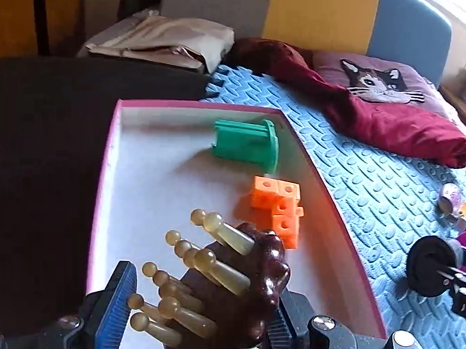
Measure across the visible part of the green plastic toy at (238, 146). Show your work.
Real span ≈ 6.3 cm
Opposite edges: (212, 146), (278, 146)
Span in pixels = 278 − 212 = 66 px
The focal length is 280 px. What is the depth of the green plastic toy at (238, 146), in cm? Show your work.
Distance from the camera = focal length × real span ÷ span in pixels = 280 × 6.3 ÷ 66 = 26.7 cm
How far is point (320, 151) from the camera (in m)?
0.32
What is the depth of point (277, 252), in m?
0.09
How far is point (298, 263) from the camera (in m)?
0.21
